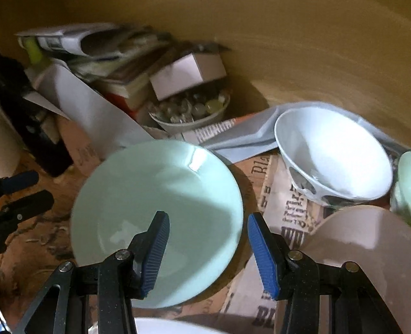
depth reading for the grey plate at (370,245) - 12 cm
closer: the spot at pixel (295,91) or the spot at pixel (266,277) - the spot at pixel (266,277)
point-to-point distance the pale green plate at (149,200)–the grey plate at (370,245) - 23 cm
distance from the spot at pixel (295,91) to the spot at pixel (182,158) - 17 cm
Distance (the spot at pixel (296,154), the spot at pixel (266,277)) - 18 cm
